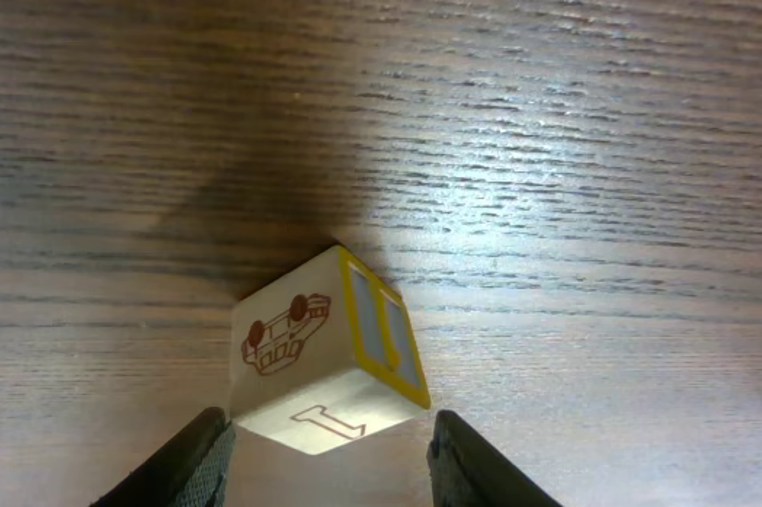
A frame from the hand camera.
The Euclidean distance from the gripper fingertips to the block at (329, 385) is 16 millimetres.
